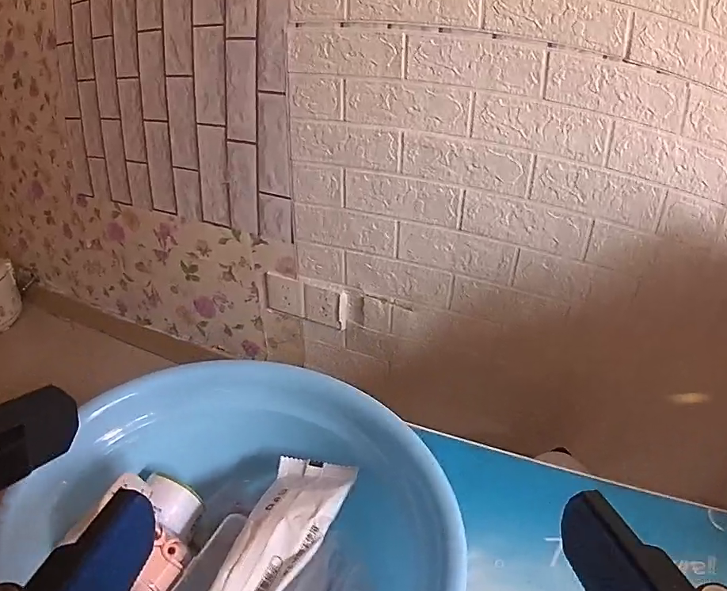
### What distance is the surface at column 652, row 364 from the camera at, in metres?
Estimated at 0.704 m.

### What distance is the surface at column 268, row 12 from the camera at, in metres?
Estimated at 0.682 m.

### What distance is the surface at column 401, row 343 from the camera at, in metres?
Estimated at 0.908 m.

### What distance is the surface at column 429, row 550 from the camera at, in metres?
Estimated at 0.198 m.

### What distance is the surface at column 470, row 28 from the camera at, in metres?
Estimated at 0.586 m.

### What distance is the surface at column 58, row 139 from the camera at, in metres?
Estimated at 1.033 m.

